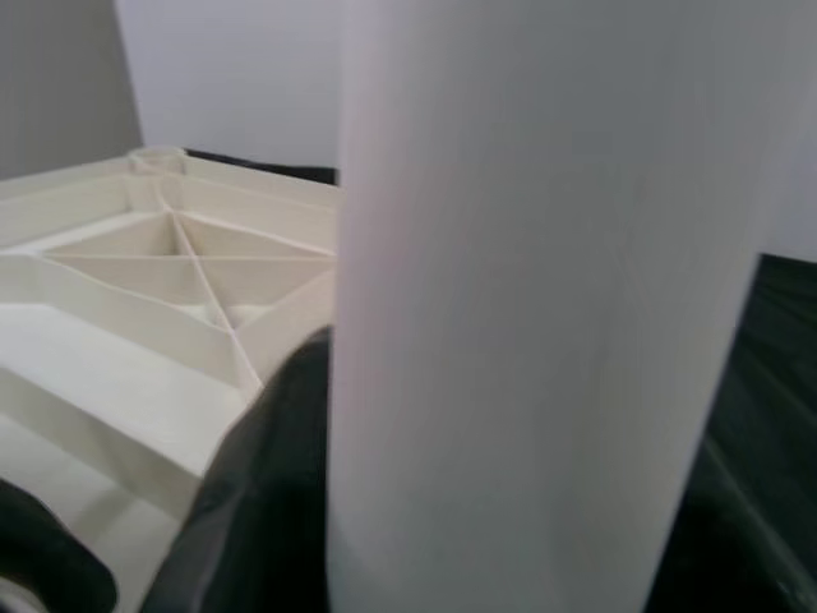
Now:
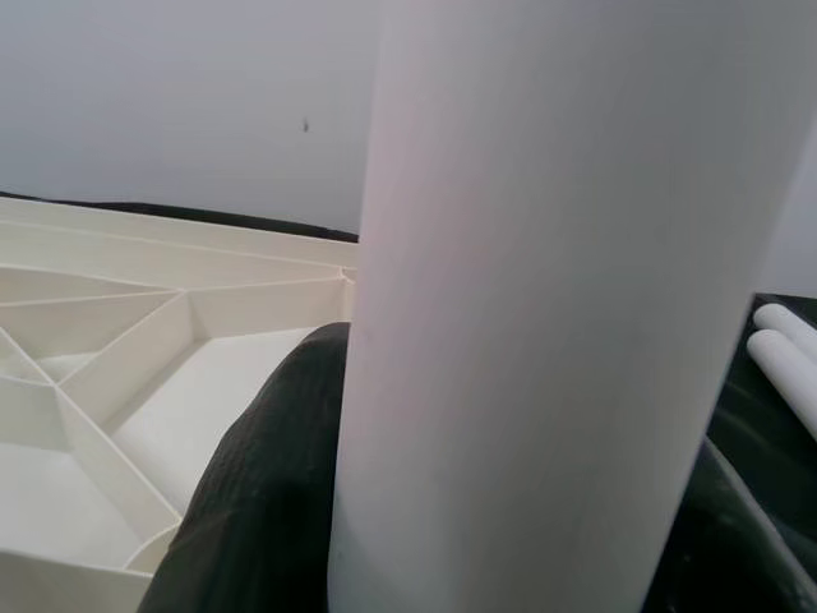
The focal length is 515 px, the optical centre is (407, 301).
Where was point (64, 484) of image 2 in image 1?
[228, 417]
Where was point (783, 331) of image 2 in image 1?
out of view
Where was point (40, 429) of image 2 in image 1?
[218, 367]
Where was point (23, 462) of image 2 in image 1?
[204, 392]
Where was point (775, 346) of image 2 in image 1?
out of view
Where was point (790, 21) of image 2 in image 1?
out of view
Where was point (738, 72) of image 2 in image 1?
out of view
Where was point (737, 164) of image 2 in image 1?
out of view
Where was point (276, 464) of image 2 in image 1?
on the gripper
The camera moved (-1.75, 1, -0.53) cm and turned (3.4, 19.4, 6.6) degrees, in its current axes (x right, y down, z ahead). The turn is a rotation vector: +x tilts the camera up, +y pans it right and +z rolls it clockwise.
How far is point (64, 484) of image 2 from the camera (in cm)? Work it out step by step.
Same point in image 1: (228, 417)
Lens distortion: small
Without the rotation = (228, 417) rotated by (-3.4, -19.4, -6.6) degrees = (12, 513)
Parallax in x = 12 - 64 = -52 px
Pixels from centre = 12 - 407 = -395 px
Depth = (focal length × move right - pixels from centre × move ahead) / parallax = (515 × (-1.75) - (-395) × (-0.53)) / (-52) = (-901.25 - 209.35) / (-52) = -1110.6 / (-52) = 21.4 cm
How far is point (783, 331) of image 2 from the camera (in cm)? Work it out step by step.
Same point in image 1: out of view, so can't triangulate
Depth ≈ 34.4 cm
